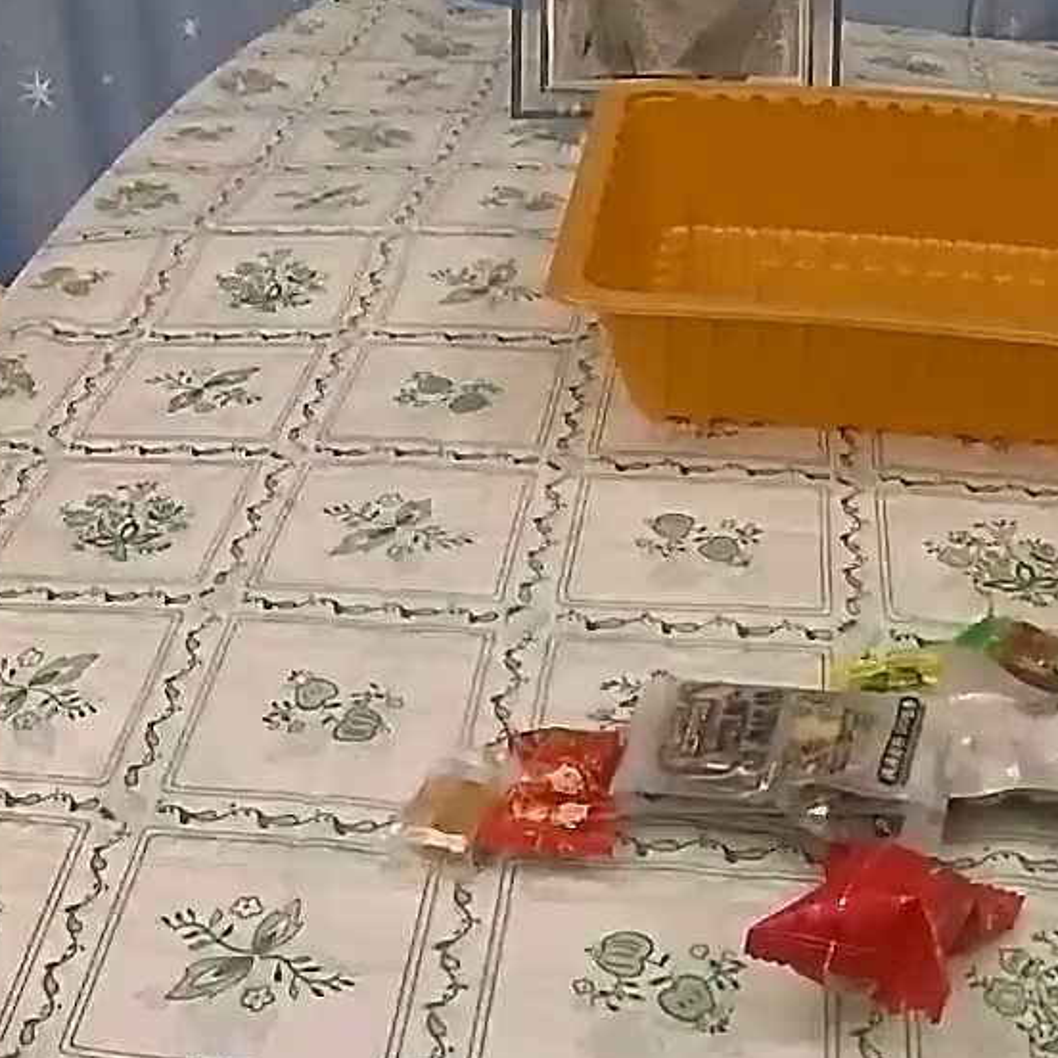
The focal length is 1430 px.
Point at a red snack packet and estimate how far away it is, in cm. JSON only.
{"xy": [890, 915], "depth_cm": 31.1}
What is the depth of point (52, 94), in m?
0.975
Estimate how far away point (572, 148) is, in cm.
69.6
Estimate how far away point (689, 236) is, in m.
0.622
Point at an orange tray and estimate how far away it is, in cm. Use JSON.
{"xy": [784, 257], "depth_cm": 61.2}
